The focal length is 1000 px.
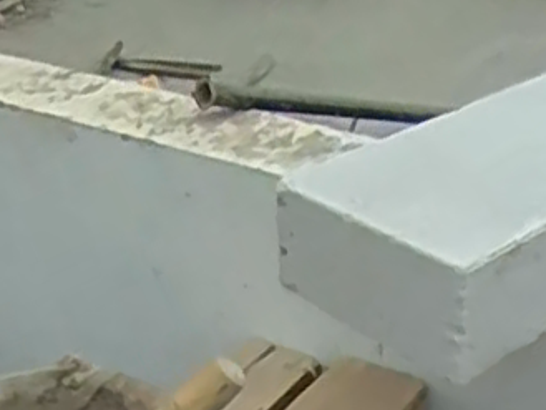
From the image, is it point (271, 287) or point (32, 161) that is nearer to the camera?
point (271, 287)

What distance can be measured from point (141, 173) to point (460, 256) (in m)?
0.533

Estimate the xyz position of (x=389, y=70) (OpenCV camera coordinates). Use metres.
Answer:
(0.225, -0.260, 1.949)

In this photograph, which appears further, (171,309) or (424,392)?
(171,309)

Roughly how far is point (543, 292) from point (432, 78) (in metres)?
1.288

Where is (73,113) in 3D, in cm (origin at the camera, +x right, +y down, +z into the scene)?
(-22.8, -10.4, 117.2)

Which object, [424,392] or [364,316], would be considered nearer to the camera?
[364,316]

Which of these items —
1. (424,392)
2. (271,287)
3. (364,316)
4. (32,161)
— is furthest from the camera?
(32,161)

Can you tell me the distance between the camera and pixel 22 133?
122.3cm

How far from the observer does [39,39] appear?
2.118 m

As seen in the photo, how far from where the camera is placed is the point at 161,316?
1217 millimetres

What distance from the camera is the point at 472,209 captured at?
72.4 centimetres

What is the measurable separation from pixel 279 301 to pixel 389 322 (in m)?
0.413

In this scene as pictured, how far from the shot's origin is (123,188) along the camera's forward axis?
3.782ft

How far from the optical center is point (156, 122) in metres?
1.153

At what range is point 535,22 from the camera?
2.079 meters

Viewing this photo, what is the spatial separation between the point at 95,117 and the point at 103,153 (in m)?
0.046

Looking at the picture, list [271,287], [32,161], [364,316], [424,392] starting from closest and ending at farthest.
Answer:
[364,316] < [424,392] < [271,287] < [32,161]

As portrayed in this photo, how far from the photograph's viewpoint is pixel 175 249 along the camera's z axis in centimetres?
115.7

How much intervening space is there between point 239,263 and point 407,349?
17.51 inches

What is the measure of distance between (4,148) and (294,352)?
1.466 feet

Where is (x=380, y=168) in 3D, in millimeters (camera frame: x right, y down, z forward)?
(82, -28, 766)

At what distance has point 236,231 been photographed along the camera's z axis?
109.8 centimetres
